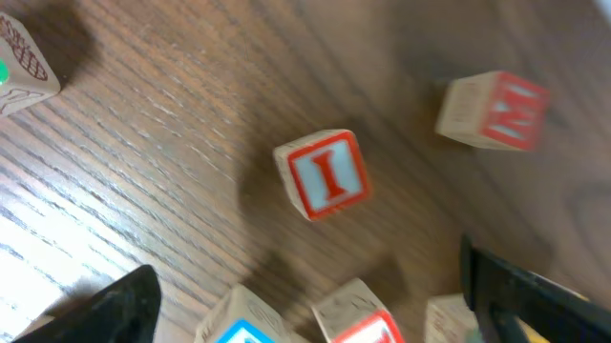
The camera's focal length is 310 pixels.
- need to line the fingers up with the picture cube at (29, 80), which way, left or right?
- It's left for the picture cube at (29, 80).
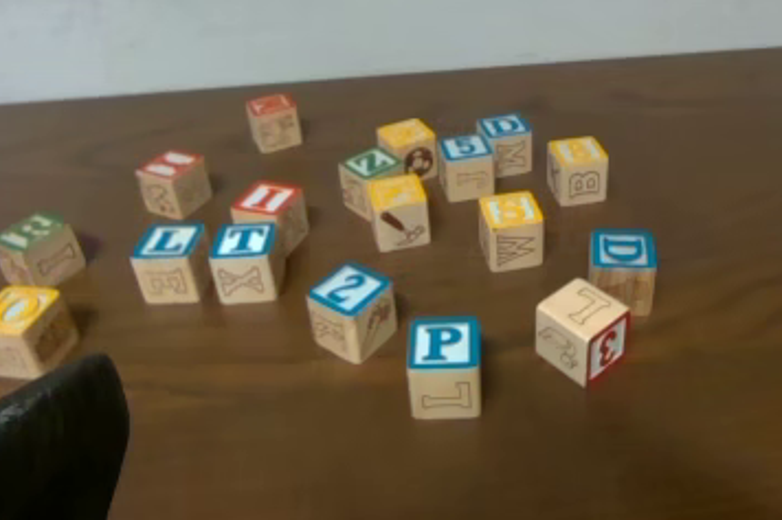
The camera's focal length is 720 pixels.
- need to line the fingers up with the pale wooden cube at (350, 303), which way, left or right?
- It's left for the pale wooden cube at (350, 303).
